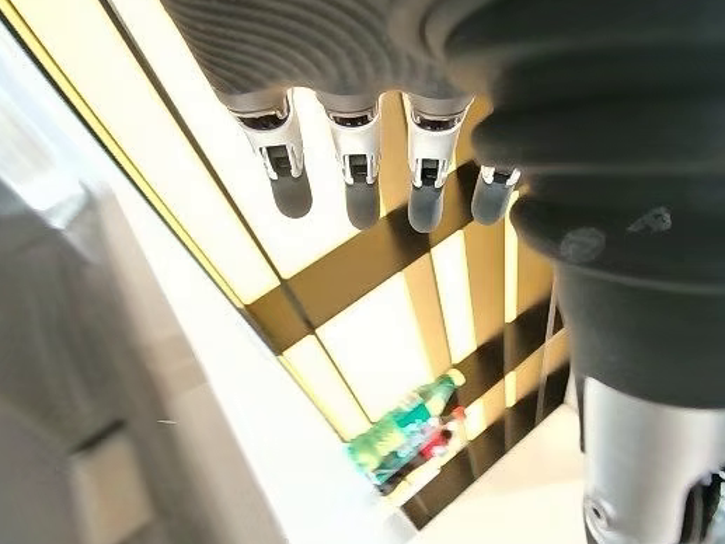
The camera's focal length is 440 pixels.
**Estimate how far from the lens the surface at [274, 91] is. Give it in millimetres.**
101 millimetres

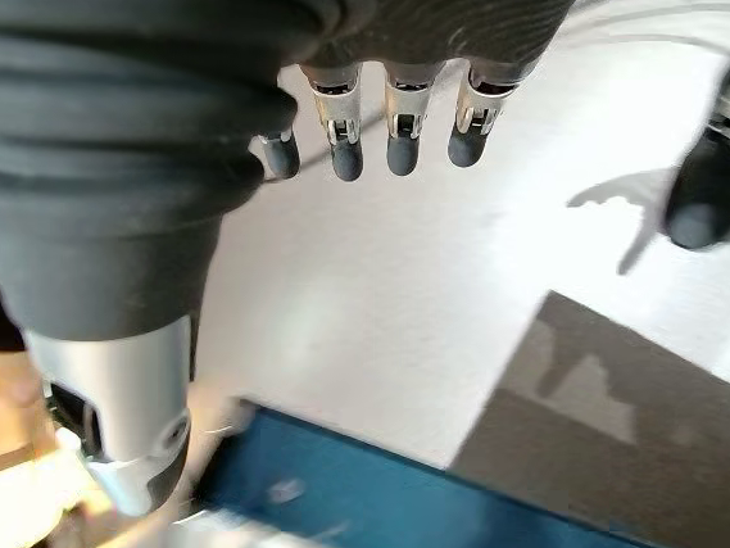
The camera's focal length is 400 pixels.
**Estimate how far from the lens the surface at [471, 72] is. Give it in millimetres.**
134 millimetres

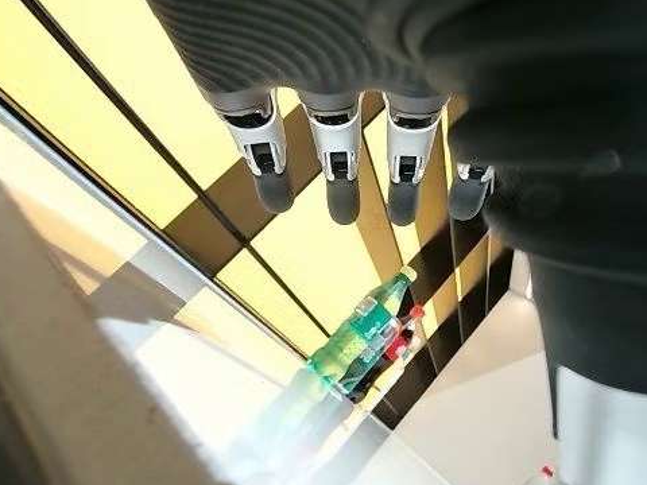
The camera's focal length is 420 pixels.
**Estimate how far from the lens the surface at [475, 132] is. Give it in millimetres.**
68 millimetres

